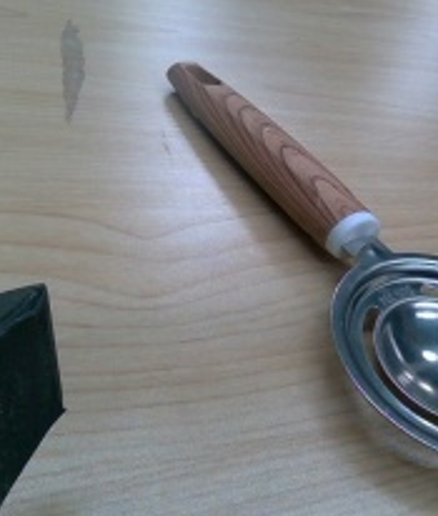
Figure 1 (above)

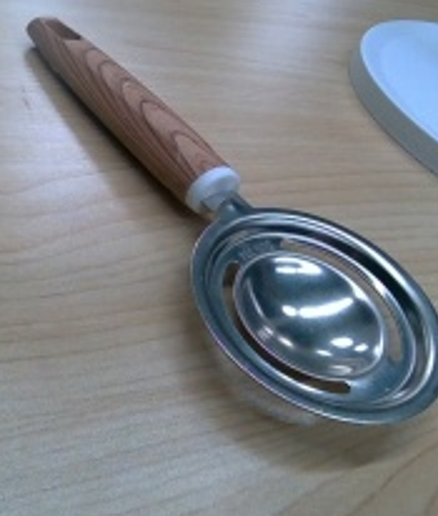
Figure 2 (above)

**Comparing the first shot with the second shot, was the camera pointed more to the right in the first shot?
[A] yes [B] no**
[B] no

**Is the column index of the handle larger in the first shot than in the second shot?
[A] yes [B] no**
[A] yes

